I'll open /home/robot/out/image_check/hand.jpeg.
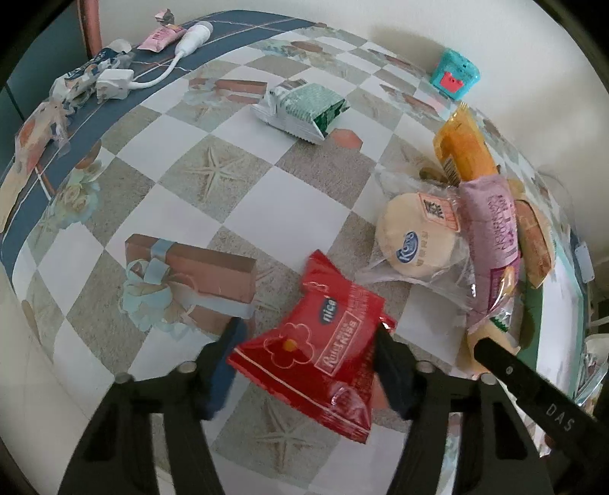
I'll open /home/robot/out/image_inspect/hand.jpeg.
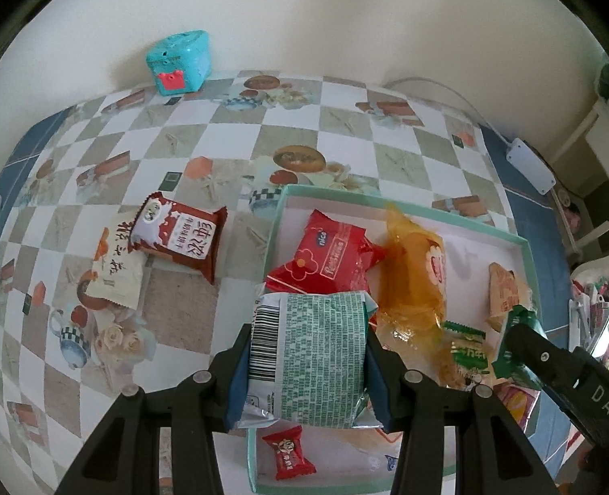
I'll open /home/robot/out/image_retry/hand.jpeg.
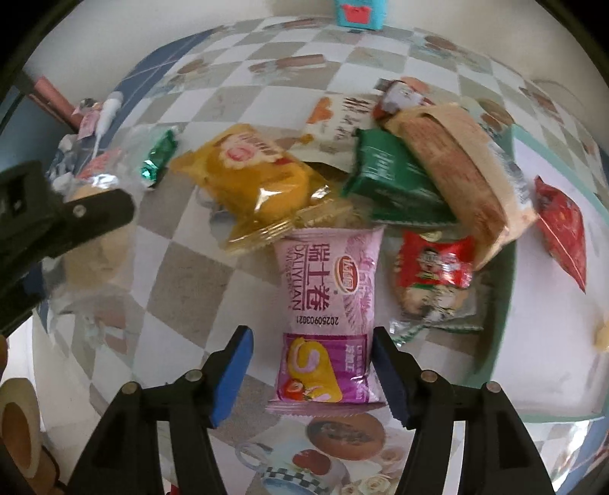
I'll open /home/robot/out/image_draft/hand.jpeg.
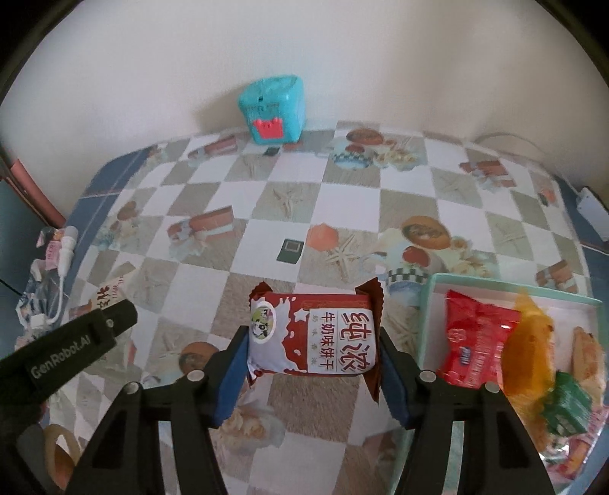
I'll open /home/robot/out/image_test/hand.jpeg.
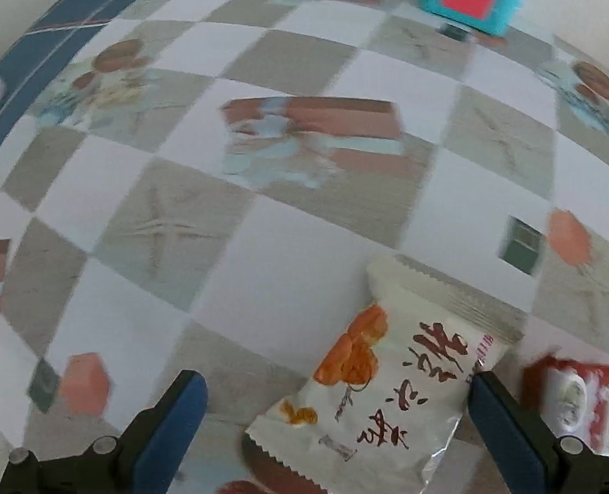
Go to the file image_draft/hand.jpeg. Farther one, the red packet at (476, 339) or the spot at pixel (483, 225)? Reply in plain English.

Given the red packet at (476, 339) and the spot at pixel (483, 225), the farther one from the lens is the spot at pixel (483, 225).

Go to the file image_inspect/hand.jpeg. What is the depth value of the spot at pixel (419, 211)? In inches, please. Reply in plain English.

The camera sees the spot at pixel (419, 211) at a depth of 8.2in.

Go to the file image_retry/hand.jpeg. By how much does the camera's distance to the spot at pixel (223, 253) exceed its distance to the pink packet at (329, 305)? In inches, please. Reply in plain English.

From the camera, the spot at pixel (223, 253) is more distant than the pink packet at (329, 305) by 2.1in.

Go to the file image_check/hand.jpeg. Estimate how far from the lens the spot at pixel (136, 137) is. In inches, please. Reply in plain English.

The distance between the lens and the spot at pixel (136, 137) is 5.9in.

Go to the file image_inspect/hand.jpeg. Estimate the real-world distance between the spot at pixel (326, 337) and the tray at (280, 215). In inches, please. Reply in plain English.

The 3D distance between the spot at pixel (326, 337) and the tray at (280, 215) comes to 4.5in.

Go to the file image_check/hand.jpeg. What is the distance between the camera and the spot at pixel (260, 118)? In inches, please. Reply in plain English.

Looking through the camera, the spot at pixel (260, 118) is about 7.0in away.

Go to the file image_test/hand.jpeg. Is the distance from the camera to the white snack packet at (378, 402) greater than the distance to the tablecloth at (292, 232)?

no

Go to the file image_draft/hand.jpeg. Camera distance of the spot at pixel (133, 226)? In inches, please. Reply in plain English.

The distance between the camera and the spot at pixel (133, 226) comes out to 10.8in.

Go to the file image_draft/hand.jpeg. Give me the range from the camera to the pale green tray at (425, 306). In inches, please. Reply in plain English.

From the look of it, the pale green tray at (425, 306) is 6.2in from the camera.

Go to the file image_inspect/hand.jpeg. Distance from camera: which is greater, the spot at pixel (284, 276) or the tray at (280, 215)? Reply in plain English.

Of the spot at pixel (284, 276) and the tray at (280, 215), the one with the larger depth is the tray at (280, 215).

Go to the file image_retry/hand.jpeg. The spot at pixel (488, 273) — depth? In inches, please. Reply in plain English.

Along the camera's viewing axis, the spot at pixel (488, 273) is 5.1in out.

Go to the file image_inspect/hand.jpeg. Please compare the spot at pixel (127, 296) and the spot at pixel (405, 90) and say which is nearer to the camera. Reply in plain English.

Looking at the spot at pixel (127, 296) and the spot at pixel (405, 90), what sits nearer the lens is the spot at pixel (127, 296).

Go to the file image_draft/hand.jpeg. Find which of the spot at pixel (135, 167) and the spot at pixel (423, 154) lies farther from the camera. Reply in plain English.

When the spot at pixel (135, 167) and the spot at pixel (423, 154) are compared by camera distance, the farther is the spot at pixel (135, 167).

